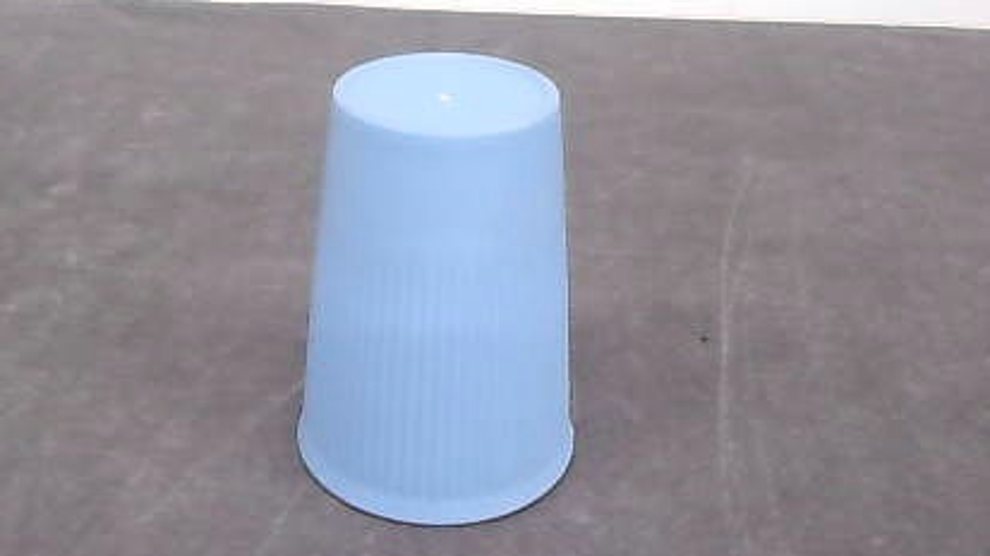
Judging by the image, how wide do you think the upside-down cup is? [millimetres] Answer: around 68 mm
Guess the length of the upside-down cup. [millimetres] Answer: around 126 mm
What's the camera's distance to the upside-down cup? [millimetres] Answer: around 263 mm
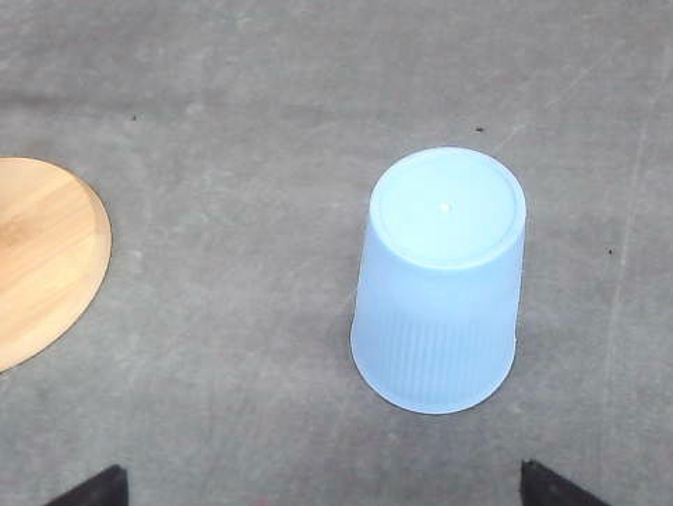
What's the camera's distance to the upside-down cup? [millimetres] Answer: around 225 mm
